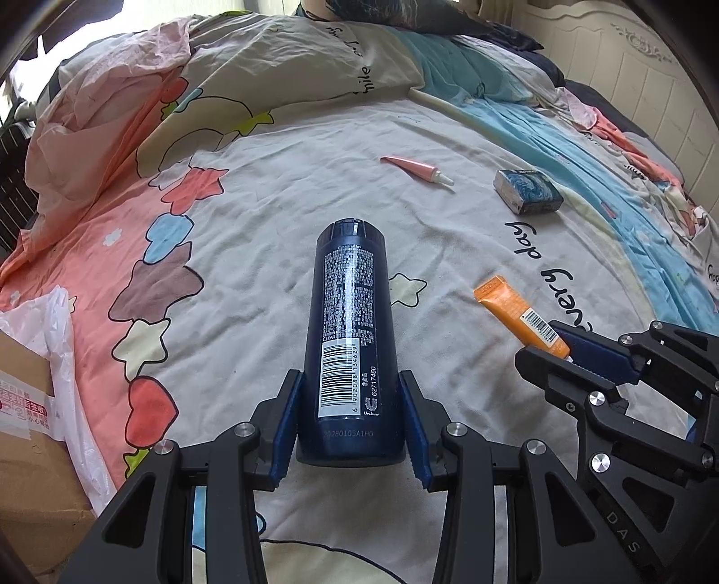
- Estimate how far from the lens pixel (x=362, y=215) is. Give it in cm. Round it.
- 20 cm
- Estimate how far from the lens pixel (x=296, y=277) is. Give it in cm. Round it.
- 18 cm
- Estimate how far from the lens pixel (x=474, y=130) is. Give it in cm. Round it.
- 29 cm
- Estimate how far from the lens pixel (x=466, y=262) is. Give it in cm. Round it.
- 17 cm
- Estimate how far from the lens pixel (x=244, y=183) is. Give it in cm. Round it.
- 23 cm
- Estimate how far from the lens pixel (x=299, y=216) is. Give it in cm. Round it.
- 20 cm
